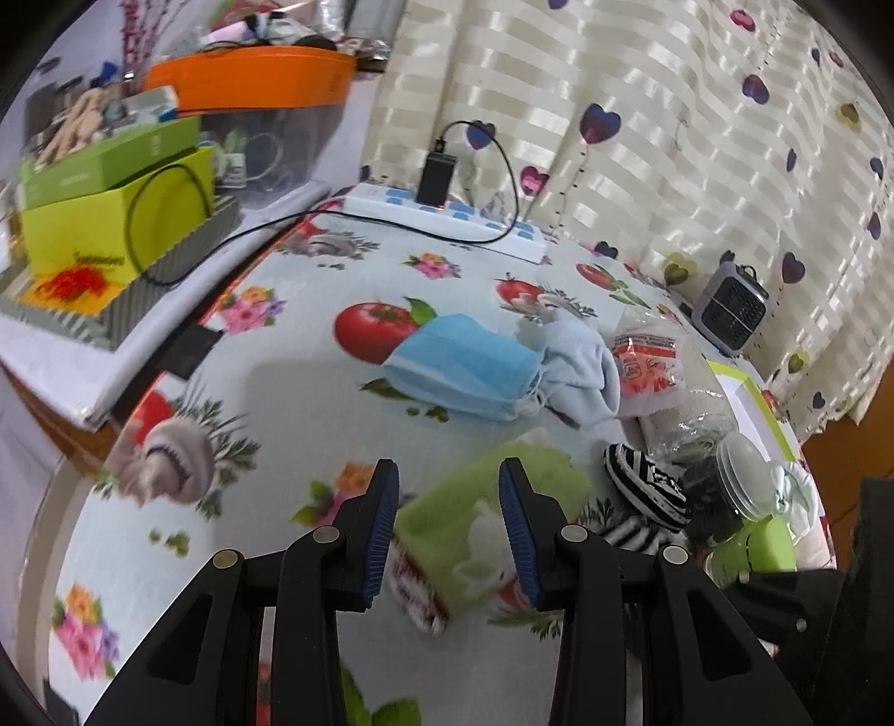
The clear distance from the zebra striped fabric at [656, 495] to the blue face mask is 2.1 in.
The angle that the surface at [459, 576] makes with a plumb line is 73 degrees.
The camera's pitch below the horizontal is 42 degrees.
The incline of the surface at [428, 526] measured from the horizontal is 6 degrees.
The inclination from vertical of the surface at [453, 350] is 65 degrees.
